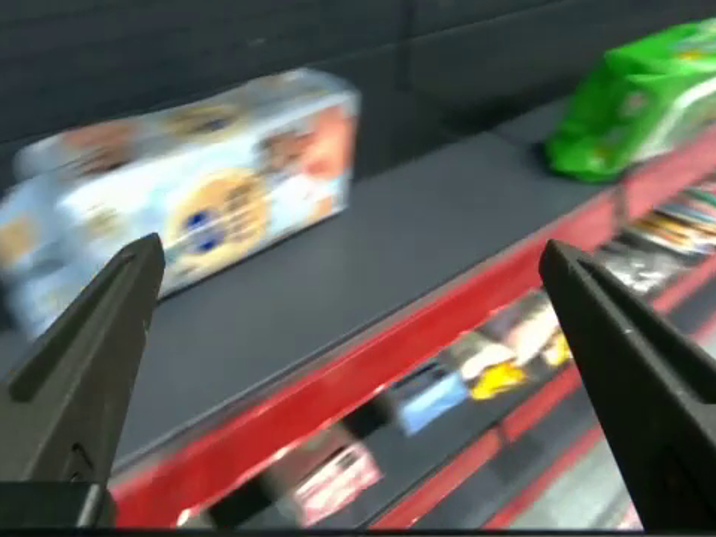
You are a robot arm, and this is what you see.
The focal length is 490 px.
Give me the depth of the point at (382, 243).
0.393m
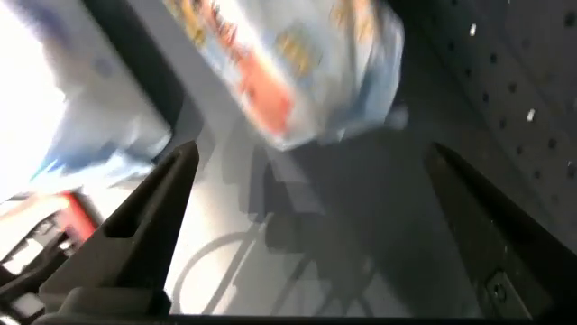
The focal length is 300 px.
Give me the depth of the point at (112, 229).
0.084m
